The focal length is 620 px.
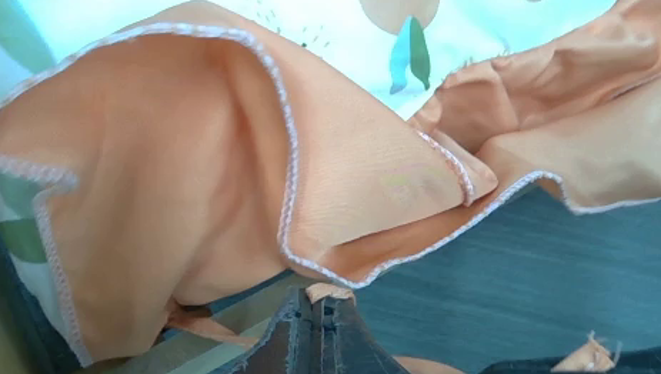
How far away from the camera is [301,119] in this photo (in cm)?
16.3

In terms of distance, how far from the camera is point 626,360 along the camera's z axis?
0.15 m

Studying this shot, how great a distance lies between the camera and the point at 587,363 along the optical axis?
0.478ft

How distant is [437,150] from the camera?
0.18m

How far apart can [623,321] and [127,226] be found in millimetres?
277

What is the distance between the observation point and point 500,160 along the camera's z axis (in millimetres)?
211

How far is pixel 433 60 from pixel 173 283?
4.24 inches

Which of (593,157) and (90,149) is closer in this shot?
(90,149)

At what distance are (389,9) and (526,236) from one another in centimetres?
19.2

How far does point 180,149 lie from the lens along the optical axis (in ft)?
0.53

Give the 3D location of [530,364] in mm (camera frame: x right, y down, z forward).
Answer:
(50, 45, 151)

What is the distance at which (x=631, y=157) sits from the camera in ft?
0.78

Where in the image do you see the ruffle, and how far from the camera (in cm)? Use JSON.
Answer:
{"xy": [197, 174], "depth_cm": 16.4}

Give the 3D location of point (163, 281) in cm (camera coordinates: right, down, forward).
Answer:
(-4.6, 2.6, 16.8)

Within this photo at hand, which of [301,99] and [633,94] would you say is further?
[633,94]

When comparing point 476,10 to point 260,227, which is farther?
point 476,10

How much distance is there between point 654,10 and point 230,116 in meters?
0.19

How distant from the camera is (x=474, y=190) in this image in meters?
0.19
